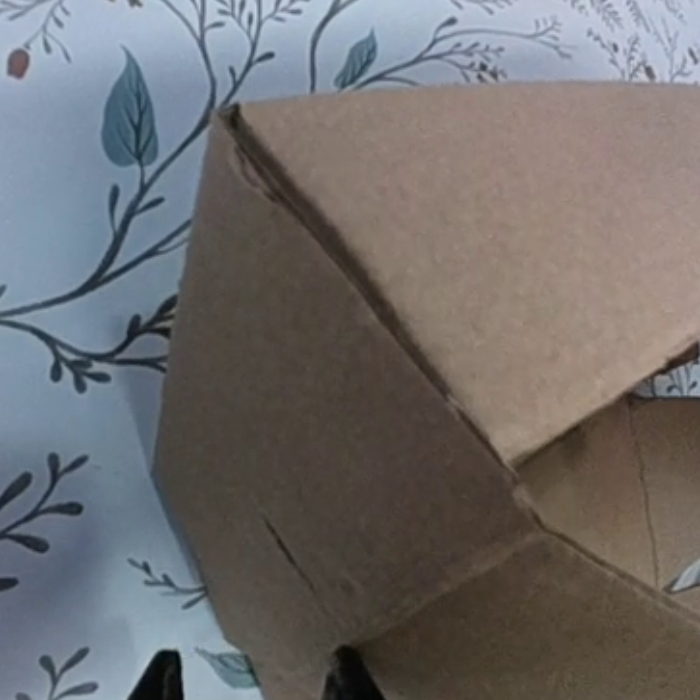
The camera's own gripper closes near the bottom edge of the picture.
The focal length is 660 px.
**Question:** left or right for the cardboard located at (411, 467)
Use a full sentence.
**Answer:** To reach the cardboard located at (411, 467), the hand has to go right.

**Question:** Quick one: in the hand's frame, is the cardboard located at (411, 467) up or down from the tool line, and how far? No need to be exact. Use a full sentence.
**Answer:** According to the wrist camera, the cardboard located at (411, 467) sits relative to the claw's center line at 48 millimeters up.

